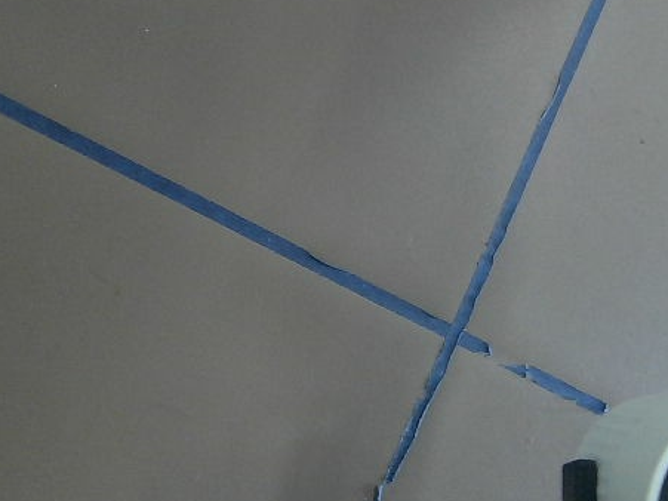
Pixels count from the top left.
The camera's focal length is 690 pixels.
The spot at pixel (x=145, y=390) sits 0.402 m from the camera.
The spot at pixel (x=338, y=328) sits 0.428 m from the camera.
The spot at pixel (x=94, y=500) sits 0.391 m from the camera.
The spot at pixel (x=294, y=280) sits 0.425 m from the camera.
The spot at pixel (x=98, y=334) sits 0.399 m from the camera.
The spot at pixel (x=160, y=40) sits 0.419 m from the camera.
